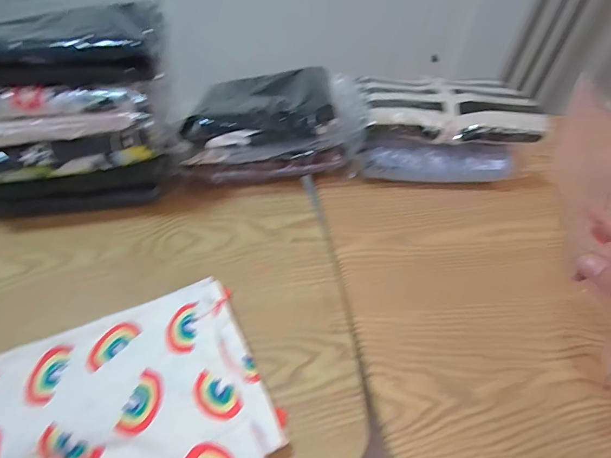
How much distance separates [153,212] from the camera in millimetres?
488

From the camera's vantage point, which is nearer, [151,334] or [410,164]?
[151,334]

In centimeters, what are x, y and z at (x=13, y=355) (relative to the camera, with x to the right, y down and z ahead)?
(-28.6, 12.4, 32.7)

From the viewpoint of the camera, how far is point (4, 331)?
13.85 inches

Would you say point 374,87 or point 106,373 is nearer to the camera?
point 106,373

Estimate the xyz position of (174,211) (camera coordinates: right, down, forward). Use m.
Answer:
(-0.187, -0.025, 0.491)

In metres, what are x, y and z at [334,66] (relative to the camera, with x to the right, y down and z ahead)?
(0.103, -0.611, 1.340)

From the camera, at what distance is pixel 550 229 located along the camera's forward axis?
511 millimetres

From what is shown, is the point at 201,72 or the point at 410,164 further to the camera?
the point at 201,72

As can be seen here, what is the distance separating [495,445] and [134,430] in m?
0.313

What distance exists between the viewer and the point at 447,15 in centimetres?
198.1

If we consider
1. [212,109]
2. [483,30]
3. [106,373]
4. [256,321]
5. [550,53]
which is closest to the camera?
[106,373]

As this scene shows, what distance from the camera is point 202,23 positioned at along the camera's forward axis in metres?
1.058

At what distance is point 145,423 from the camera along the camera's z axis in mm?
296

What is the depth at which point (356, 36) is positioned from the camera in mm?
1336

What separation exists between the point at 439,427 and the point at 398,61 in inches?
53.95

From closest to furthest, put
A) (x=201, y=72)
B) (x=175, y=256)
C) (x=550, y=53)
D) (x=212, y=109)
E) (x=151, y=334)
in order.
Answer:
1. (x=151, y=334)
2. (x=175, y=256)
3. (x=212, y=109)
4. (x=201, y=72)
5. (x=550, y=53)

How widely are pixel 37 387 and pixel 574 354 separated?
0.527 metres

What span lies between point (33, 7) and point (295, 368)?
484 mm

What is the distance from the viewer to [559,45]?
1318 millimetres

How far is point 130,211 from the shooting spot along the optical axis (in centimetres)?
48.3

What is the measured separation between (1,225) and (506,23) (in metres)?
2.401

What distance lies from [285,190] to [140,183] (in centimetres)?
21.0
